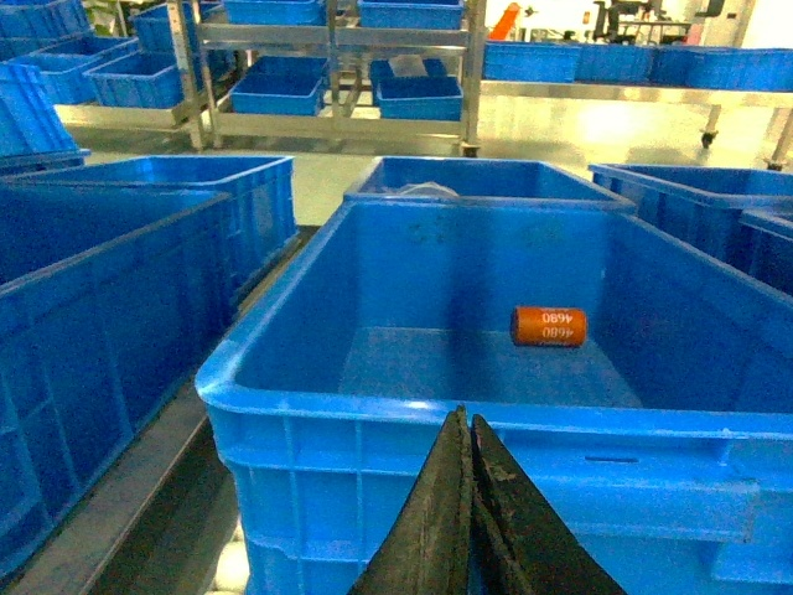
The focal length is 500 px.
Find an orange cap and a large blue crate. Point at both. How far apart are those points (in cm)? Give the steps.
Orange cap: at (560, 327), depth ≈ 56.5 cm
Large blue crate: at (560, 186), depth ≈ 85.8 cm
Gap across the image ≈ 25.1 cm
Depth gap = 85.8 - 56.5 = 29.3 cm
Straight-line distance = √(gap across the image² + depth gap²) = √(25.1² + 29.3²) = 38.6 cm
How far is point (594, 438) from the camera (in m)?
0.180
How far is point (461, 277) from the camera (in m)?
0.592
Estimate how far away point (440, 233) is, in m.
0.575
